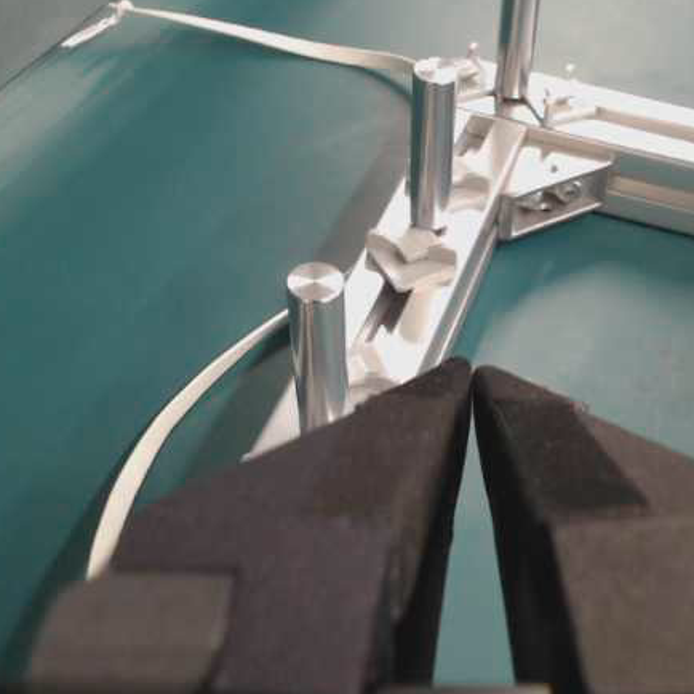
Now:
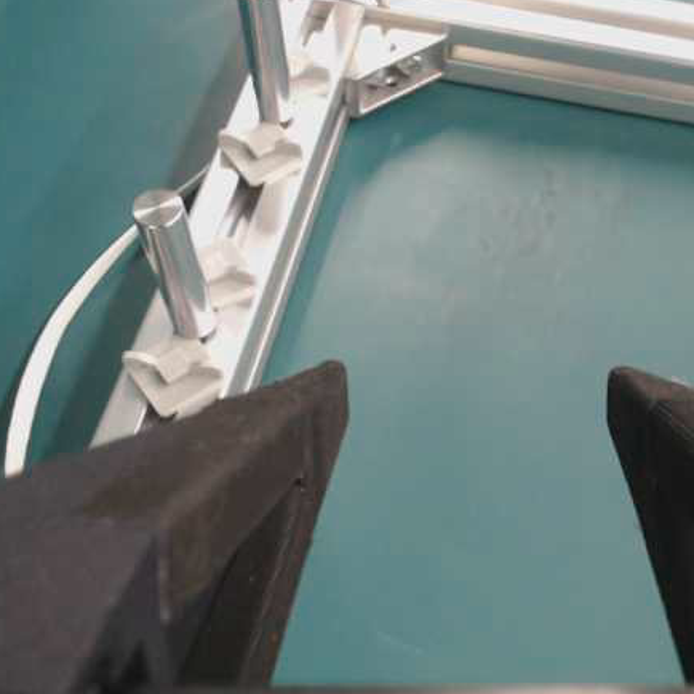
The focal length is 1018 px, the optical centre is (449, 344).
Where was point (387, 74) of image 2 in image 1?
[543, 198]
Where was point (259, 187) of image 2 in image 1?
[406, 294]
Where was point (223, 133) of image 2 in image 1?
[372, 232]
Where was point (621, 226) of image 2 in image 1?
out of view
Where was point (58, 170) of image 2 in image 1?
[182, 266]
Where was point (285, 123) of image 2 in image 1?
[438, 231]
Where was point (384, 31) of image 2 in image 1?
[544, 153]
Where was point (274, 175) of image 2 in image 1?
[423, 282]
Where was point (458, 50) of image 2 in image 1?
[619, 181]
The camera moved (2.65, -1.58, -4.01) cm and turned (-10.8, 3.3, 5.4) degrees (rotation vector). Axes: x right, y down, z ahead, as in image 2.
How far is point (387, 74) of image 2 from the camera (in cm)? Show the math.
Match in image 1: (543, 198)
Lens distortion: small
Without the rotation = (543, 198) rotated by (10.8, -3.3, -5.4) degrees = (463, -11)
Shift in y = -11 − 74 = -85 px
Pixels from centre = -11 − 344 = -355 px
Depth = (focal length × move down − pixels from centre × move ahead) / shift = (1018 × (-1.58) − (-355) × (-4.01)) / (-85) = (-1608.44 − 1423.55) / (-85) = -3031.99 / (-85) = 35.7 cm
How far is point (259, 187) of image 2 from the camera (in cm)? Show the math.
Match in image 1: (406, 294)
Lens distortion: small
Without the rotation = (406, 294) rotated by (10.8, -3.3, -5.4) degrees = (331, 104)
Shift in y = 104 − 187 = -83 px
Pixels from centre = 104 − 344 = -240 px
Depth = (focal length × move down − pixels from centre × move ahead) / shift = (1018 × (-1.58) − (-240) × (-4.01)) / (-83) = (-1608.44 − 962.4) / (-83) = -2570.84 / (-83) = 31.0 cm
